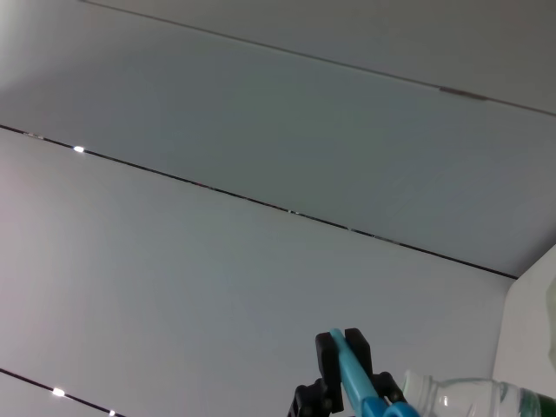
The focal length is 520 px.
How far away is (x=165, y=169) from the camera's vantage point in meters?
0.942

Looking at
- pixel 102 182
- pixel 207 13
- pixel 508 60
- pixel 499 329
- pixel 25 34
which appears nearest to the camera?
pixel 508 60

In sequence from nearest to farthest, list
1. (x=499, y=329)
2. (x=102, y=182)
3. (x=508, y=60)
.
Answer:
(x=508, y=60) < (x=499, y=329) < (x=102, y=182)

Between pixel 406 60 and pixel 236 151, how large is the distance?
0.343 m

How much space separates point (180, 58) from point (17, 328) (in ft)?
1.727

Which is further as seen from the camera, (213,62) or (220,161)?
(220,161)

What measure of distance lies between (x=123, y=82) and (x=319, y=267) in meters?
0.418

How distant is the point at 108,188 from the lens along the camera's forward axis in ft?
3.137

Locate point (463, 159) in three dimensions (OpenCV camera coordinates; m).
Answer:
(0.214, -0.060, 0.630)

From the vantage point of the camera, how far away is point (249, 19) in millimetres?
544

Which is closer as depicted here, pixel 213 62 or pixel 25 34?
pixel 213 62

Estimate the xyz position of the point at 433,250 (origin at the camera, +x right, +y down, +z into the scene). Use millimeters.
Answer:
(248, 67, 872)

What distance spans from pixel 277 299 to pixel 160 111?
348 millimetres

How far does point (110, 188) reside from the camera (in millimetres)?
956

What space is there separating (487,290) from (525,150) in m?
0.344

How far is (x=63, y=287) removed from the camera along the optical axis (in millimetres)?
880

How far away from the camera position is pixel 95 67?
28.39 inches

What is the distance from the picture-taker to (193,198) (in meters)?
0.942

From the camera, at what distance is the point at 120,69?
0.708 m

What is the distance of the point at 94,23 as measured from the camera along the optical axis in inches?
25.09

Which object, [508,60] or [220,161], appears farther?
[220,161]

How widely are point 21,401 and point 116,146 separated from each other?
1.420ft

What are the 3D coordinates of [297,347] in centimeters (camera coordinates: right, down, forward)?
(2.1, 21.5, 82.7)
